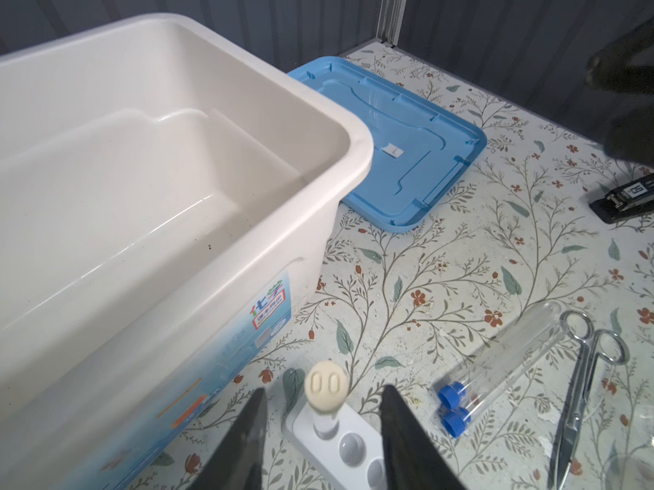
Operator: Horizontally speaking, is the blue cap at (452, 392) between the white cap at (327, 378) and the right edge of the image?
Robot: Yes.
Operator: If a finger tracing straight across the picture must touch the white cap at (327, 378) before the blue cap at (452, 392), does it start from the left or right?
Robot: Left.
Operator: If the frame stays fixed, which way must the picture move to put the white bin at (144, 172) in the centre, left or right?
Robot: Right.
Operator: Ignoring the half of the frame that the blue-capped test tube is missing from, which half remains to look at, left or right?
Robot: Right.
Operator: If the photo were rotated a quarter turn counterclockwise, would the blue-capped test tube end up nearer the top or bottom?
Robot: Top.
